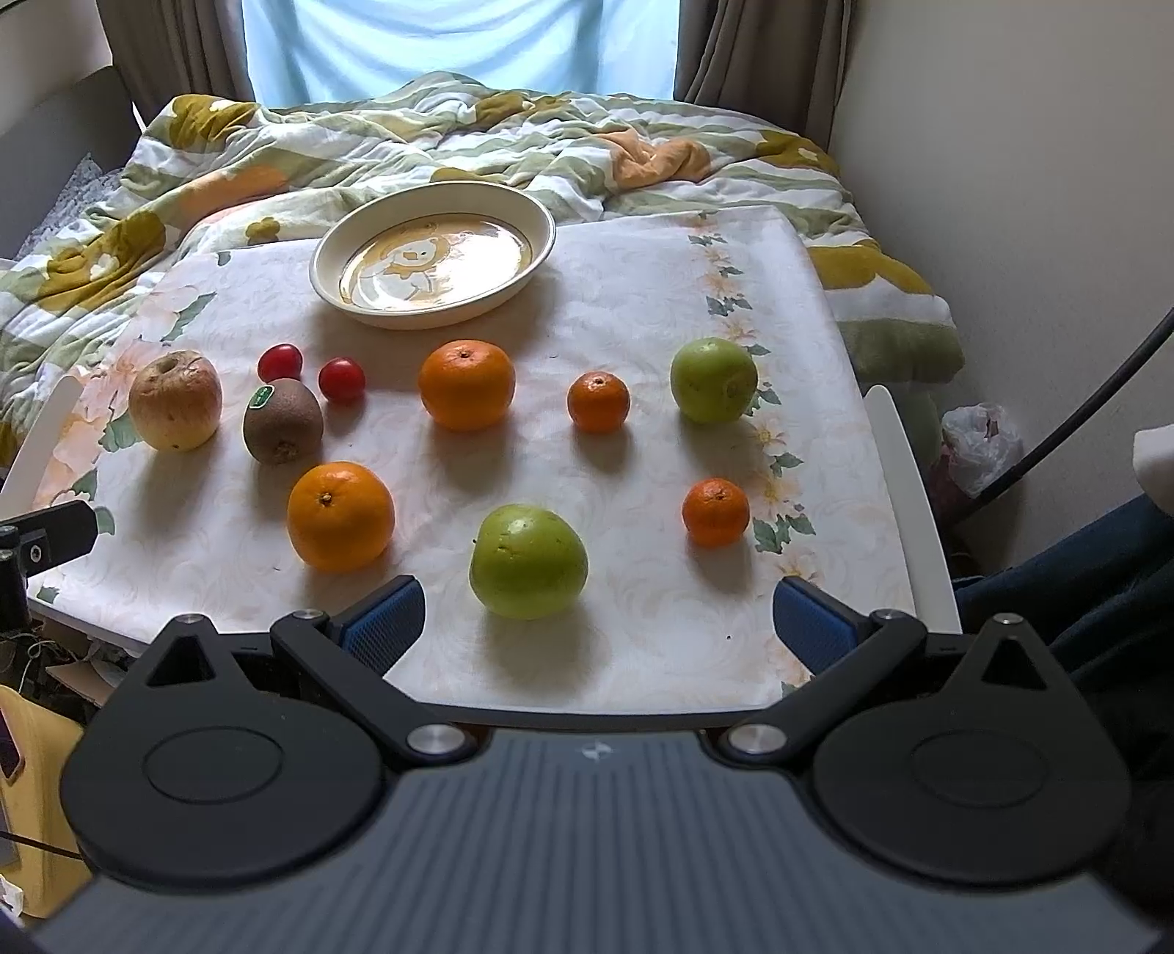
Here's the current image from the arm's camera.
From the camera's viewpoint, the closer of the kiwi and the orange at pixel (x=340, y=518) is the orange.
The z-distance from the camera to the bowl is 421 mm.
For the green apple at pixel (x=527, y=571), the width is 51 mm.
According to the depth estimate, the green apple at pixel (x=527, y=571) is 227 mm from the camera.
